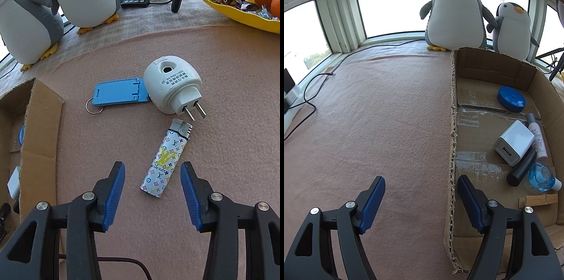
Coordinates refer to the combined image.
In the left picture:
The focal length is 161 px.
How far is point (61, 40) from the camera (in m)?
0.316
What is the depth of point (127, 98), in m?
0.190
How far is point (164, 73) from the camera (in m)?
0.139
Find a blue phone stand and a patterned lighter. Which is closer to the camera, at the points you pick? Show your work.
Blue phone stand: pixel (118, 95), depth ≈ 19.5 cm
Patterned lighter: pixel (167, 159), depth ≈ 15.1 cm
Compare the depths: 15.1 < 19.5
Answer: patterned lighter
